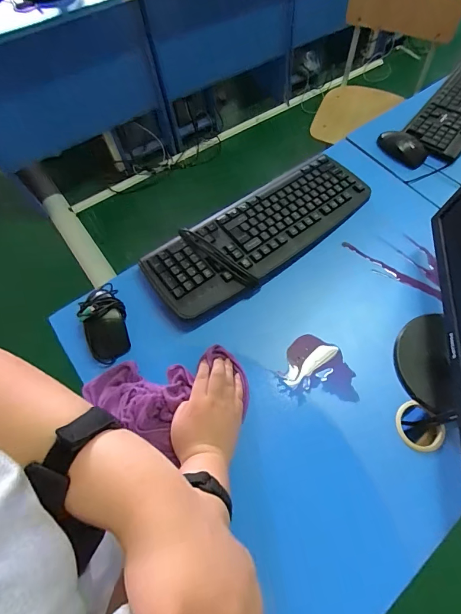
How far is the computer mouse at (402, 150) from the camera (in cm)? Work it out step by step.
Endpoints: (380, 134), (425, 160)
Real size ≈ 11.6 cm
Size in pixels = √((425 − 380)² + (160 − 134)²) = 52 px
Focal length ≈ 370 px
Distance from the camera = focal length × real size ÷ size in pixels = 370 × 11.6 ÷ 52 = 82.5 cm
